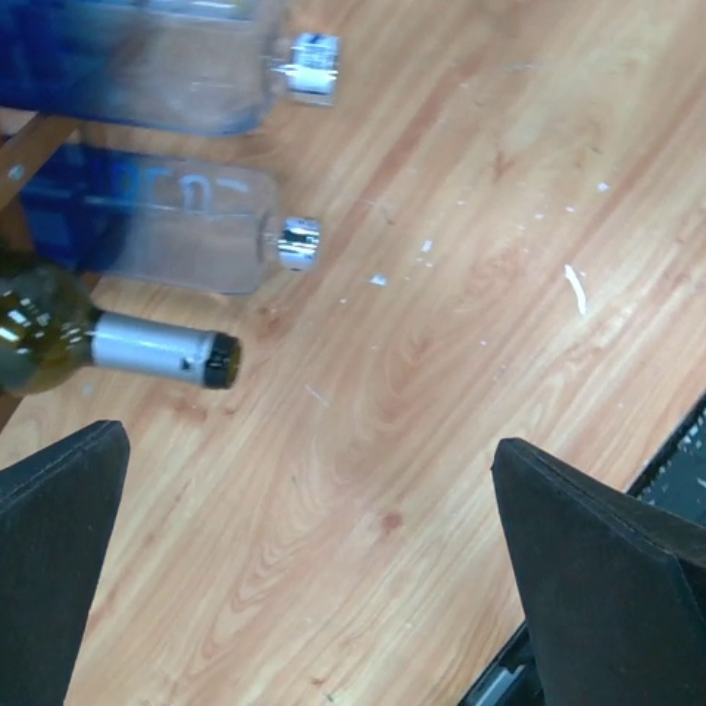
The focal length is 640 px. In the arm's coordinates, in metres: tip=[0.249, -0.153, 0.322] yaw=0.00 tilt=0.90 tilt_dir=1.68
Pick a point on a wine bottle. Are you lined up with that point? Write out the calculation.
Wine bottle: at (6, 327)
Spot straight below the gripper: (369, 396)
Gap right in the picture ≈ -0.164 m
Gap up in the picture ≈ 0.034 m
Picture right, in the arm's axes = (cos(yaw), sin(yaw)) = (cos(0.00), sin(0.00)) = (1.000, 0.000)
Picture up, in the arm's axes = (-sin(yaw), cos(yaw)) = (0.000, 1.000)
Move = gap right × picture right + gap up × picture up = -0.164 × (1.000, 0.000) + 0.034 × (0.000, 1.000) = (-0.164, 0.034) m
Goal = tip + move = (0.249, -0.153) + (-0.164, 0.034) = (0.085, -0.119) m
Distance to move = √((-0.164)² + 0.034²) = 0.167 m
Lined up (within 0.02 m)? 0.167 ≥ 0.02, so no
